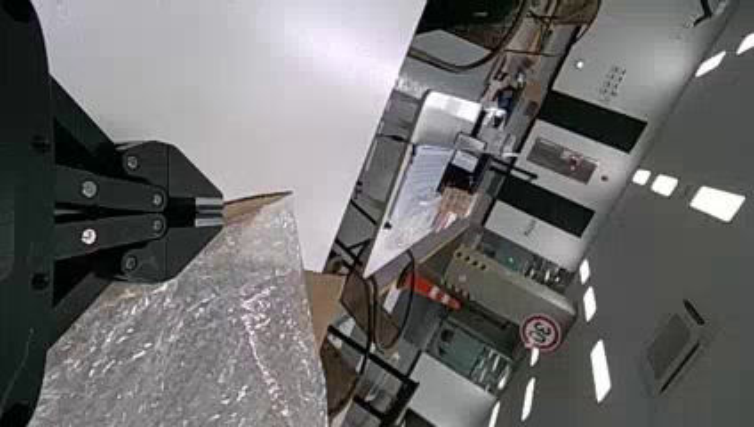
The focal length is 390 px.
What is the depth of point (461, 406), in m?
8.659
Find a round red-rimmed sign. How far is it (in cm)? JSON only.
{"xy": [541, 328], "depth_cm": 454.3}
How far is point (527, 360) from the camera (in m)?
9.122
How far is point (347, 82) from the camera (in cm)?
44.8
